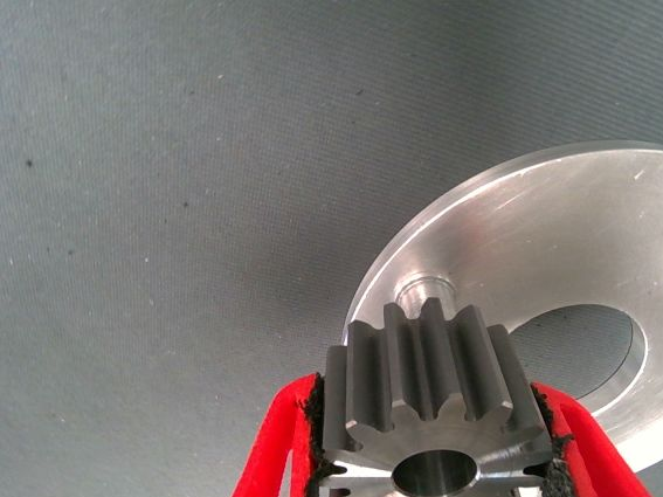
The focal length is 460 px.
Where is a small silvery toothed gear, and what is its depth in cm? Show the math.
Position in the image: (435, 433)
Opposite edges: (325, 415), (539, 415)
Apparent size = 539 - 325 = 214 px
Real size ~ 3.6 cm
Depth = focal length * real size / apparent size = 460 * 3.6 / 214 = 7.7 cm
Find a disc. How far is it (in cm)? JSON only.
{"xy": [627, 227], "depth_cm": 11.3}
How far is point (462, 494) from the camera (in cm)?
8.4
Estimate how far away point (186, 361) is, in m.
0.135
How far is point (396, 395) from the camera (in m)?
0.072
